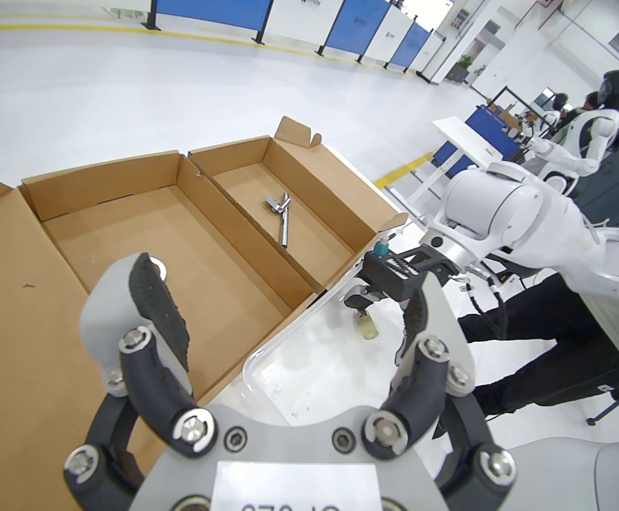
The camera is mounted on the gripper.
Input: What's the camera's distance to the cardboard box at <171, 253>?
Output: about 0.356 m
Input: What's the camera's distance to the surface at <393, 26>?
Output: about 4.226 m
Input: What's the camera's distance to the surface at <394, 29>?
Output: about 4.303 m
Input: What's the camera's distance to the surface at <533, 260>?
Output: about 0.358 m
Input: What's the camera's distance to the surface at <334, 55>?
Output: about 4.203 m
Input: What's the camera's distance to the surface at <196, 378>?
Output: about 0.280 m
